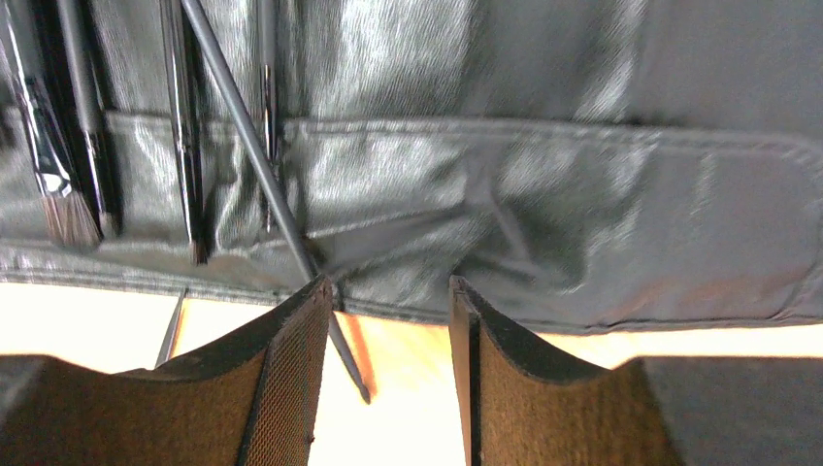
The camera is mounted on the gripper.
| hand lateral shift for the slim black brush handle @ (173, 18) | Left by 6.9 centimetres |
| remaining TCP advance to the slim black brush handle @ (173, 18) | 5.4 centimetres |
